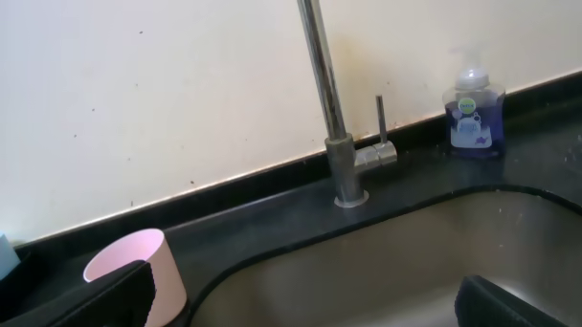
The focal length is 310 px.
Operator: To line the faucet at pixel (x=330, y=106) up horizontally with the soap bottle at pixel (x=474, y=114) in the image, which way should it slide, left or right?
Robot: Right.
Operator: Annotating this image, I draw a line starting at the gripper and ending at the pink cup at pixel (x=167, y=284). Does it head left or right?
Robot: Left.
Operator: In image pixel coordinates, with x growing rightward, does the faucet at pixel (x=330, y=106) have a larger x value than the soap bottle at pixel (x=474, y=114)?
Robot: No.
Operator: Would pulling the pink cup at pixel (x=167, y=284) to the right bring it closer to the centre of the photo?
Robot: Yes.
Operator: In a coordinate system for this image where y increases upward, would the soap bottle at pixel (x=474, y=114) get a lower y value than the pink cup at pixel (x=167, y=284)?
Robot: No.
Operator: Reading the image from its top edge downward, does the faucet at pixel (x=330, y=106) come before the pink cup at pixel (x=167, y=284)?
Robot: Yes.
